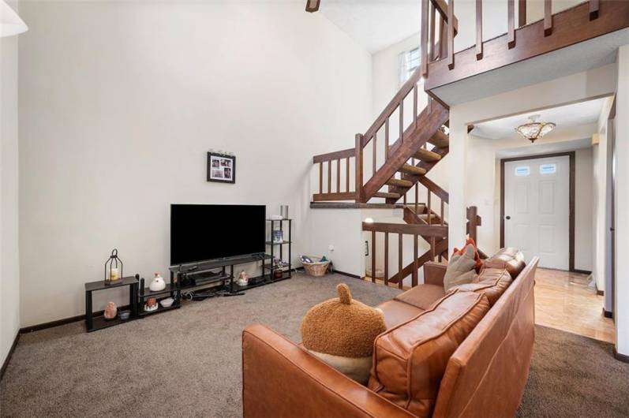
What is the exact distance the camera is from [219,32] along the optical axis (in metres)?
3.59

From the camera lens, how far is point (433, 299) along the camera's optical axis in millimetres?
2049

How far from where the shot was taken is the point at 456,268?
2.02 m

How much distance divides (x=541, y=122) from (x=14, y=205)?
5.85 m

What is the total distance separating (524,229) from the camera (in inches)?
205

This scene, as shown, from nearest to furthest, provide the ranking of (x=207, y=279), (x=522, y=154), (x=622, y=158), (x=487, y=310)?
(x=487, y=310) < (x=622, y=158) < (x=207, y=279) < (x=522, y=154)

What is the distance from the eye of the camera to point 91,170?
8.63ft

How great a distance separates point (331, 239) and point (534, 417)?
3.12 meters

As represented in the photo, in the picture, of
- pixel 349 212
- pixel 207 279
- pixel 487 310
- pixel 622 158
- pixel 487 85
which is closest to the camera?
pixel 487 310

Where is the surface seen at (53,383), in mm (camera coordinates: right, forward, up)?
(-1599, 1655, -1070)

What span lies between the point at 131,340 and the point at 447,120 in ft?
12.6

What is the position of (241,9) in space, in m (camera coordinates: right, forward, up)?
(-1.02, 3.77, 2.78)

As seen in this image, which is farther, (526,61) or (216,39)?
(216,39)

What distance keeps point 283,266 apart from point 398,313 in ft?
8.42

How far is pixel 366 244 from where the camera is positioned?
417 centimetres

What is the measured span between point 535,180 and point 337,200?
3865mm

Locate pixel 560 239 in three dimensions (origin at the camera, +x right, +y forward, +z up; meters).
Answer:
(4.39, 4.82, -0.54)

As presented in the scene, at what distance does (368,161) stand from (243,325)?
4580 millimetres

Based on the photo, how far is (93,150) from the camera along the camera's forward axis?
2643 millimetres

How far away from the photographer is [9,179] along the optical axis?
2.01 m

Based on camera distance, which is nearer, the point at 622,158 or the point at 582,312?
the point at 622,158

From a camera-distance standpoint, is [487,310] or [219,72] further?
[219,72]

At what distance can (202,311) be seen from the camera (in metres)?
2.76
